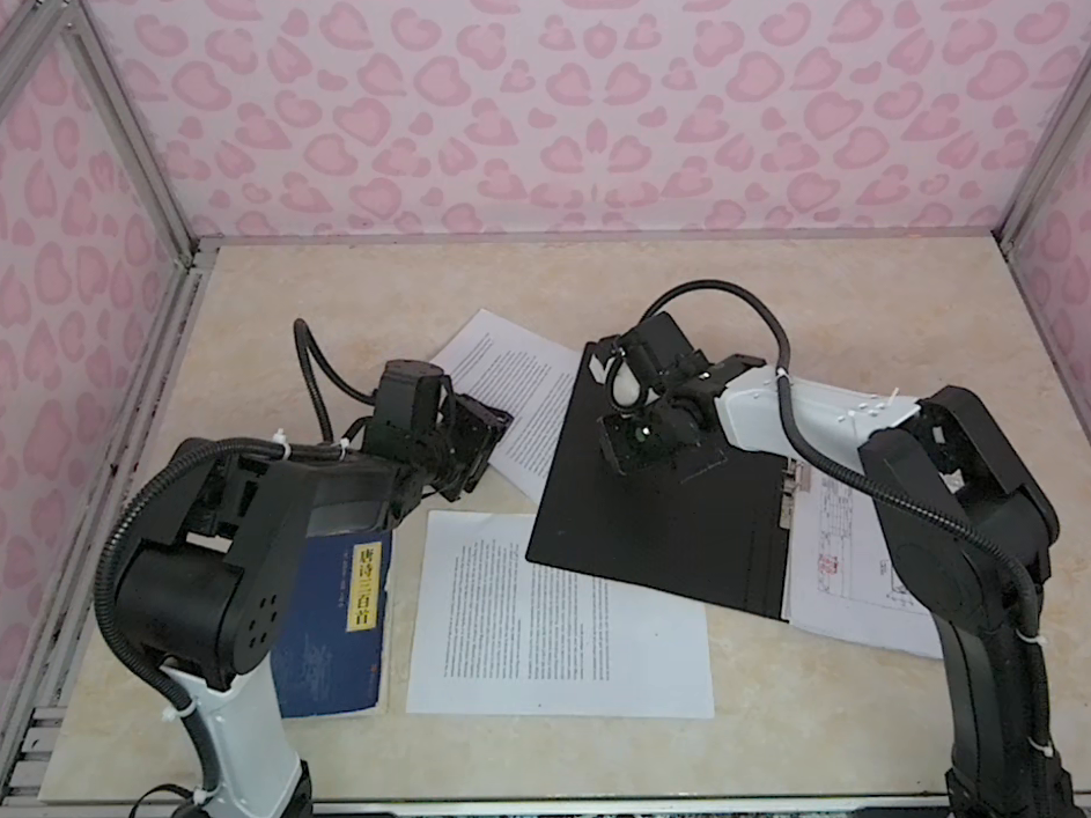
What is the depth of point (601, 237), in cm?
125.0
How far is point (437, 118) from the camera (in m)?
1.116
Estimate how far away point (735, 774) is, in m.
0.799
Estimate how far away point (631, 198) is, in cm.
122.2
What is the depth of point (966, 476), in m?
0.604
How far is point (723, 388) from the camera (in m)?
0.739
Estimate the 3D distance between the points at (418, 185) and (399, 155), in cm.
5.1
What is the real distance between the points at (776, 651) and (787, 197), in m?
0.627
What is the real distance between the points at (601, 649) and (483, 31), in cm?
70.2
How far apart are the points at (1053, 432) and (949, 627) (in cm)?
55.5
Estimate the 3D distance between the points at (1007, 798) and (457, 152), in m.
0.903
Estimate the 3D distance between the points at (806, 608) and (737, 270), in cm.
47.7
